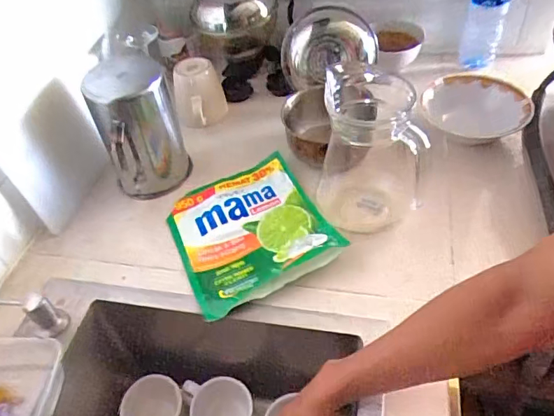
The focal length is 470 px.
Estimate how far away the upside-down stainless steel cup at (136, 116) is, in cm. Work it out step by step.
Edges: (113, 56), (168, 192)
Physical size ≈ 21.2 cm
Size in pixels = √((168 - 113)² + (192 - 56)²) = 147 px
Depth = focal length × physical size / size in pixels = 470 × 21.2 / 147 = 67.8 cm
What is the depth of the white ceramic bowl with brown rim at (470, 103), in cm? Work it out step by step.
Edges: (421, 108), (534, 108)
Physical size ≈ 19.0 cm
Size in pixels = 534 - 421 = 113 px
Depth = focal length × physical size / size in pixels = 470 × 19.0 / 113 = 79.0 cm
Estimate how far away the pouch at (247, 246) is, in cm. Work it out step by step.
Edges: (200, 313), (347, 239)
Physical size ≈ 23.1 cm
Size in pixels = √((347 - 200)² + (313 - 239)²) = 165 px
Depth = focal length × physical size / size in pixels = 470 × 23.1 / 165 = 65.8 cm
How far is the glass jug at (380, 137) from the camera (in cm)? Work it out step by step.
Edges: (374, 65), (362, 233)
Physical size ≈ 22.7 cm
Size in pixels = √((374 - 362)² + (233 - 65)²) = 168 px
Depth = focal length × physical size / size in pixels = 470 × 22.7 / 168 = 63.5 cm
